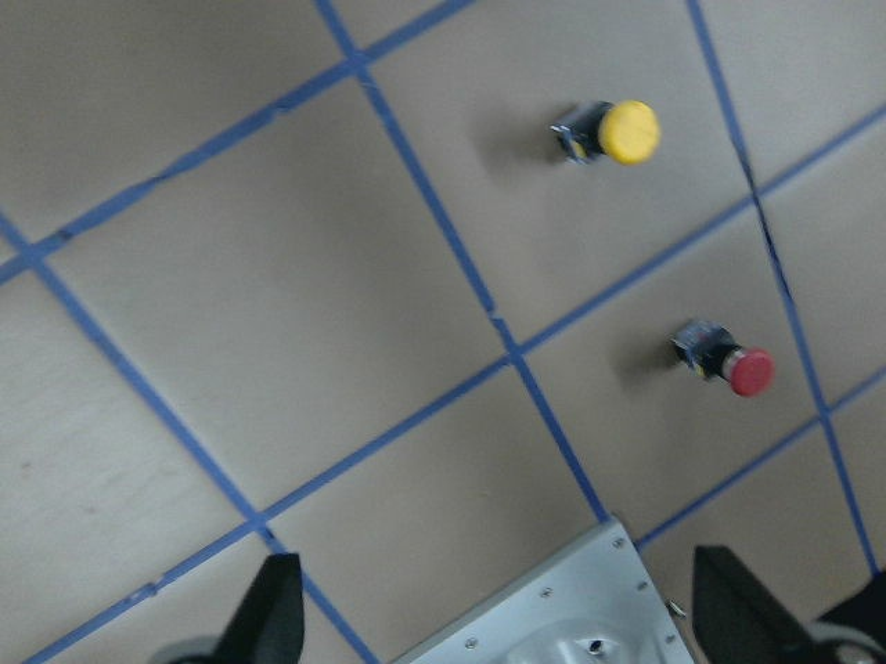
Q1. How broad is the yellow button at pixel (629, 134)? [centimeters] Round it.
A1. 4 cm

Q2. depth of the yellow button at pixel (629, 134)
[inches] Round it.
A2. 16 in

